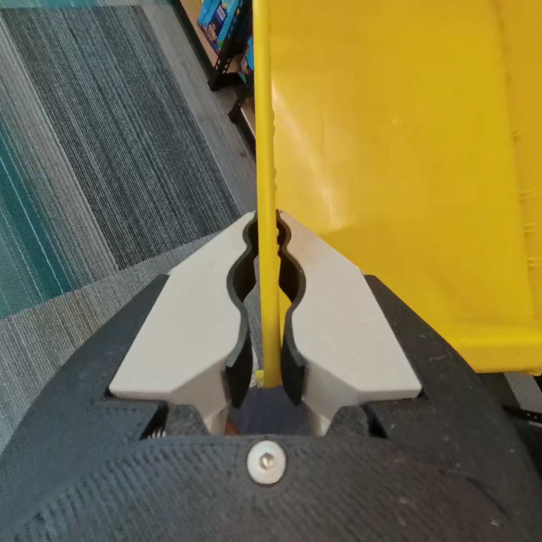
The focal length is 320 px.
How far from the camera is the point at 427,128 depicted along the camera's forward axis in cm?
21.5

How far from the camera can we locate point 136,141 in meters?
1.081

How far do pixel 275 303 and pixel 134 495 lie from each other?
0.075 metres

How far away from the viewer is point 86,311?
3.144 feet

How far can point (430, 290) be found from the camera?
0.716 feet

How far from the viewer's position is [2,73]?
93.7 centimetres

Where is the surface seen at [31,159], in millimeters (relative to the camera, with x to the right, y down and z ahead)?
(-716, -342, 943)

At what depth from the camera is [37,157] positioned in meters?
0.951

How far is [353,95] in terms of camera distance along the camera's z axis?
20.9cm

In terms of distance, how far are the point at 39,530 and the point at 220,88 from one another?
4.732ft

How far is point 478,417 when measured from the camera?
0.063 metres

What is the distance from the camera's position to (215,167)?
1.191 m

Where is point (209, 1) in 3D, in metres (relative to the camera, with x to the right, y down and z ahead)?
(-0.213, -0.945, 1.041)

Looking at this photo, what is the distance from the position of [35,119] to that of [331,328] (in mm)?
1251

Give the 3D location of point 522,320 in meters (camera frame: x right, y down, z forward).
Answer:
(0.169, 0.031, 0.219)
